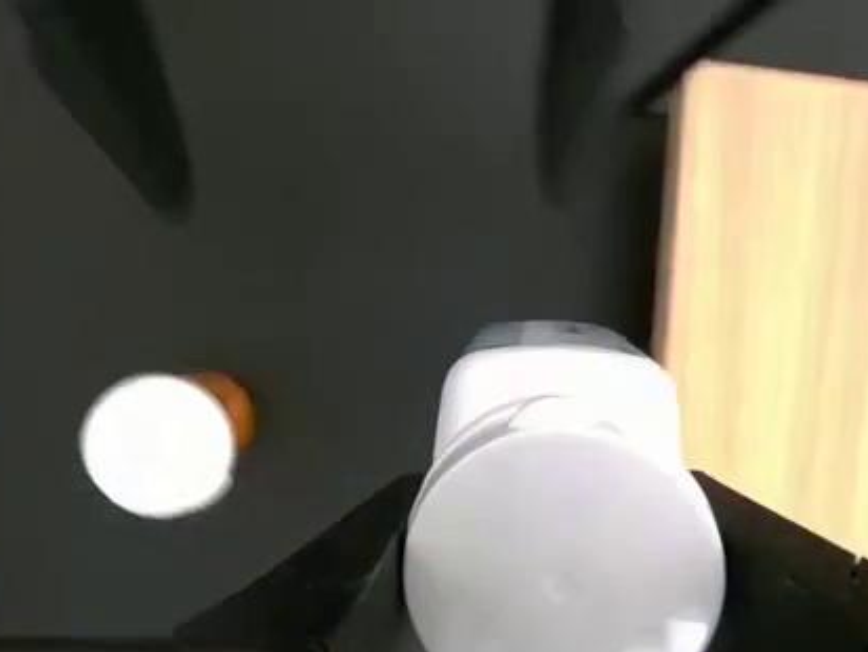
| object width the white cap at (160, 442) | 5 cm |
